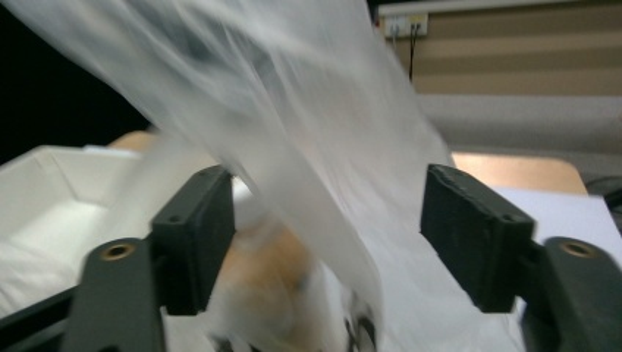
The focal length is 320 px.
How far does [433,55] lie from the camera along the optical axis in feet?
4.445

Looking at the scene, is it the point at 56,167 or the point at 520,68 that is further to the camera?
the point at 520,68

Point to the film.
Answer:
(294, 110)

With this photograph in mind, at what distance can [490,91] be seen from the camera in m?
1.361

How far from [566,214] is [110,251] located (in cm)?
38.0

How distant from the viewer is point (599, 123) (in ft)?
5.378

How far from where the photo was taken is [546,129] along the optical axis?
5.532 feet

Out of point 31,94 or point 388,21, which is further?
point 388,21

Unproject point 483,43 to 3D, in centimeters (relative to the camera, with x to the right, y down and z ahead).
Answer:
(69.2, -52.9, 126.7)

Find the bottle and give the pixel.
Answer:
[270, 270]

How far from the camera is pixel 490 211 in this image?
0.233ft

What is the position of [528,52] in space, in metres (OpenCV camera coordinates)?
(0.850, -0.481, 1.231)

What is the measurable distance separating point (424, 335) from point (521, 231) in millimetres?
202

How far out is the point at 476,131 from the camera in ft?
5.837

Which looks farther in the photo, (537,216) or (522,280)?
(537,216)

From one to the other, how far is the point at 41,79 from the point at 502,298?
59.57 inches

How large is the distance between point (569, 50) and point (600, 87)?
7.77 inches

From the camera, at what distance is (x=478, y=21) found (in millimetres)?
1229

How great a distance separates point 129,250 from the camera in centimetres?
6.6
